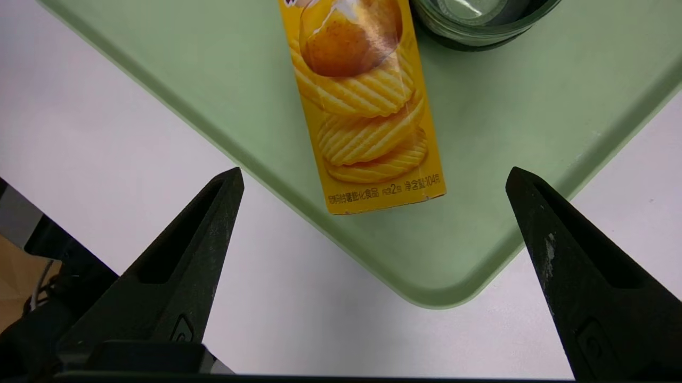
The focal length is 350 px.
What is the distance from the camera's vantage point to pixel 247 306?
25.8 centimetres

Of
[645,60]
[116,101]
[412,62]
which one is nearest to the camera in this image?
[412,62]

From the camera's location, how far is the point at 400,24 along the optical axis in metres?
0.152

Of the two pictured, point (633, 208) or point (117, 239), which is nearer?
point (633, 208)

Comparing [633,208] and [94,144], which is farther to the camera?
[94,144]

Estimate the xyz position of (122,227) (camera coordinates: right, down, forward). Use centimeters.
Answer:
(-17.1, 2.6, 26.6)

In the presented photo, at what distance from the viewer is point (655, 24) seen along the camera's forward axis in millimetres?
185

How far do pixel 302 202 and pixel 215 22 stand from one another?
0.431 feet

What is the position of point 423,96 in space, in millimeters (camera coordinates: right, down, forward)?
(37, -46, 161)

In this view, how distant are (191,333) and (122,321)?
0.020 metres

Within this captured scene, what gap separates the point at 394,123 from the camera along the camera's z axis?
0.157 meters

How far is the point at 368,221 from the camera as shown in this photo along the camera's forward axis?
22.9 centimetres

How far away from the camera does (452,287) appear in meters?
0.226

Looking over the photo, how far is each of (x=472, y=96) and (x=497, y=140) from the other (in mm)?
30

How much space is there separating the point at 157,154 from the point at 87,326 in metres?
0.214

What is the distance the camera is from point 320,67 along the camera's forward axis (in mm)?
160

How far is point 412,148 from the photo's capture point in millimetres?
158

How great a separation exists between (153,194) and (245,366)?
149mm

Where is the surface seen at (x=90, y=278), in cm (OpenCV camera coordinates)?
(-25.7, 8.6, 34.8)

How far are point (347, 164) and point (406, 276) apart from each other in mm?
104

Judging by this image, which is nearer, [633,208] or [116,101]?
[633,208]

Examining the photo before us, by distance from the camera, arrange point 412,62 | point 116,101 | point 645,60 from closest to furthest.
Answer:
1. point 412,62
2. point 645,60
3. point 116,101

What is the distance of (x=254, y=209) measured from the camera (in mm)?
244
